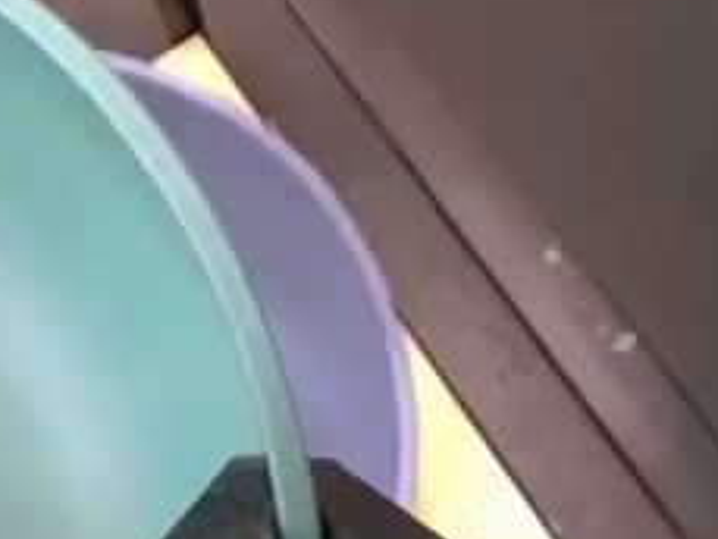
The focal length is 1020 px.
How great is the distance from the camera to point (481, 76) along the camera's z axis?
1.081 feet

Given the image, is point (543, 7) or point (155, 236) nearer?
point (155, 236)

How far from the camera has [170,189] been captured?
0.09 meters

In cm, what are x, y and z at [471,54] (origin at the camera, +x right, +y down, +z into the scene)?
(3.4, -6.7, 33.1)

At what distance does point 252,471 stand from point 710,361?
0.24 meters

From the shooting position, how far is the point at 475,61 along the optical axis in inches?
13.02

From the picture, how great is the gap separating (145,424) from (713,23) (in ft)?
0.87

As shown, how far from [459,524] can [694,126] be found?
0.15m

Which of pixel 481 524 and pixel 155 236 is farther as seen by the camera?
pixel 481 524

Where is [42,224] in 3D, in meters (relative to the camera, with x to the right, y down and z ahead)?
(-0.039, -0.006, 0.123)

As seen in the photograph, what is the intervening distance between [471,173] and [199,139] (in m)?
0.08

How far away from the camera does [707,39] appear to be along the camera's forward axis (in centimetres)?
33.3

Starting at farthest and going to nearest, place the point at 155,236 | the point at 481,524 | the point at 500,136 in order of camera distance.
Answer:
the point at 500,136, the point at 481,524, the point at 155,236

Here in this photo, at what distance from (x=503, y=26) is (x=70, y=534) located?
245 mm

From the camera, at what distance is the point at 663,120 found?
1.071 ft

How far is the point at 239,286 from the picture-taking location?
89 millimetres

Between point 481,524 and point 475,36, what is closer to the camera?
point 481,524

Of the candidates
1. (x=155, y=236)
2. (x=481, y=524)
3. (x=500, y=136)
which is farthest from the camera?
(x=500, y=136)

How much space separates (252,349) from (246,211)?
0.12 metres

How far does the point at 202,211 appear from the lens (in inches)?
3.52

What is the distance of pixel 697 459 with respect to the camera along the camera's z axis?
12.5 centimetres

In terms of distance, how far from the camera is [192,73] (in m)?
0.28

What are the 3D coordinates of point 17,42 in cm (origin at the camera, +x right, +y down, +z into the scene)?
(-3.4, -2.3, 9.8)
